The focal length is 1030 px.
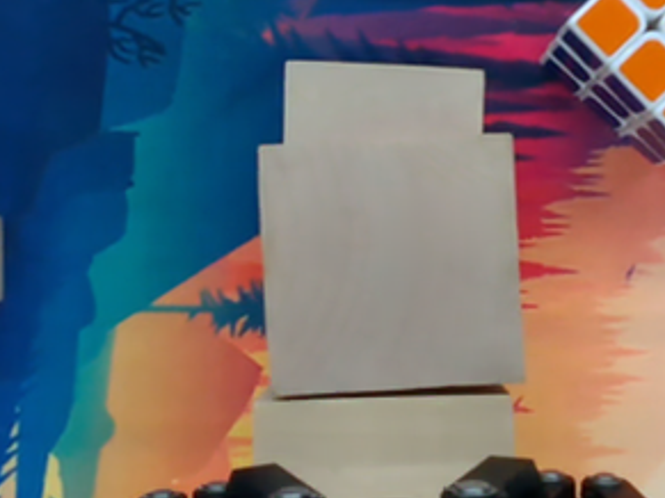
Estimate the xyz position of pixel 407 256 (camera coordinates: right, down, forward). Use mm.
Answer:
(17, 2, 238)

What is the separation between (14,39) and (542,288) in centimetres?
20.2

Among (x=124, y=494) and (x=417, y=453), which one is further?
(x=124, y=494)

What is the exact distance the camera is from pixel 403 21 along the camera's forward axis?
356 mm

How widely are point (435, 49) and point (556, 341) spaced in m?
0.110

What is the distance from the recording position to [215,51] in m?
0.359

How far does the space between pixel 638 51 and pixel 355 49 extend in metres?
0.102

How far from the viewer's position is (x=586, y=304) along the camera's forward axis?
1.162 ft

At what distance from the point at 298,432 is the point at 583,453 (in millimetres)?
147

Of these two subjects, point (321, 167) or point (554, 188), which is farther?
point (554, 188)

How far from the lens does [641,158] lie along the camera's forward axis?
0.353m

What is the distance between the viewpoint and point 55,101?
362 millimetres

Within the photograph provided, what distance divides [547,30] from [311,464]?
186 millimetres

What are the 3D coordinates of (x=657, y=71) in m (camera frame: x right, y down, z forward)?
(0.096, -0.052, 0.298)

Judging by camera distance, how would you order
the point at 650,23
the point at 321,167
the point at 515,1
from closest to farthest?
the point at 321,167
the point at 650,23
the point at 515,1

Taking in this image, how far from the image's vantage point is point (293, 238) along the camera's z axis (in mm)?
239

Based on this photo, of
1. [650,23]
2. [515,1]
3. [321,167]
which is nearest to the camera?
[321,167]

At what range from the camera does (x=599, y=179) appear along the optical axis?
35.4 cm

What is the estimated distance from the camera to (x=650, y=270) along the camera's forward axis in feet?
1.159

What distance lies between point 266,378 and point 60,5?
14.7 cm

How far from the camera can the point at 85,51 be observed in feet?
1.185

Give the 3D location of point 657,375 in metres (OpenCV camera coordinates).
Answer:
(0.112, 0.044, 0.353)
